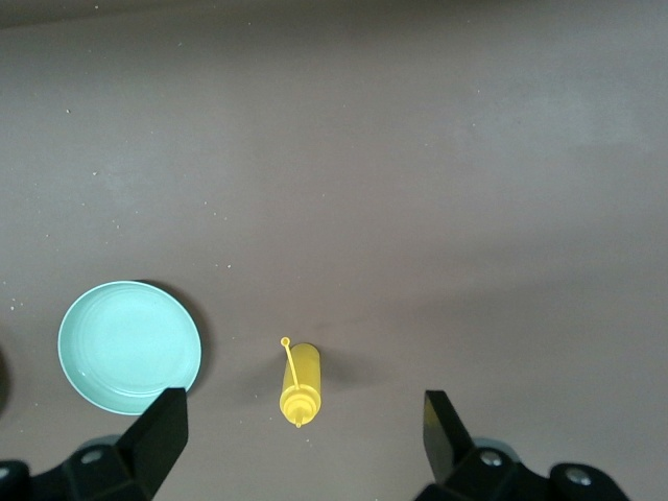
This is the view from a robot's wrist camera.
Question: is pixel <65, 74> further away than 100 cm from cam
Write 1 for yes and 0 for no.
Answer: 0

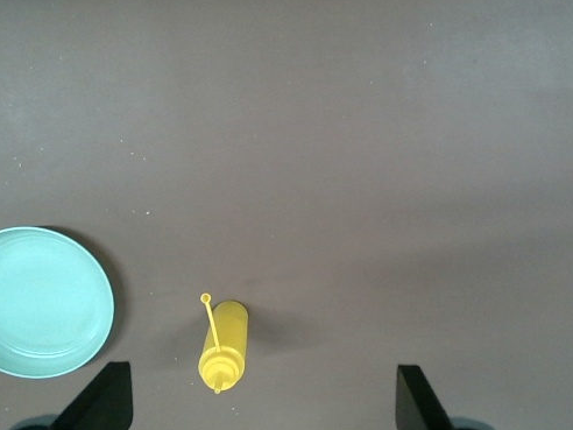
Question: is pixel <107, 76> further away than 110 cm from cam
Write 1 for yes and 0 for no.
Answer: 0

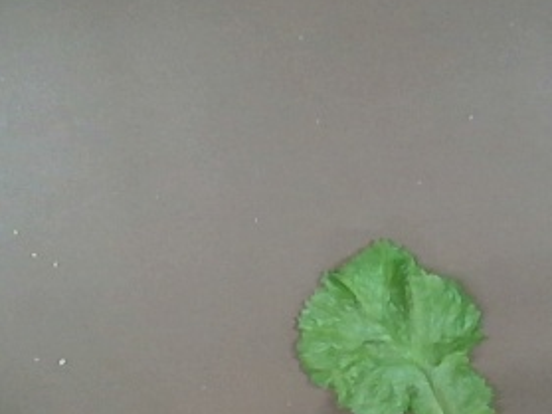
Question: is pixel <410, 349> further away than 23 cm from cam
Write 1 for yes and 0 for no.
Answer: 1

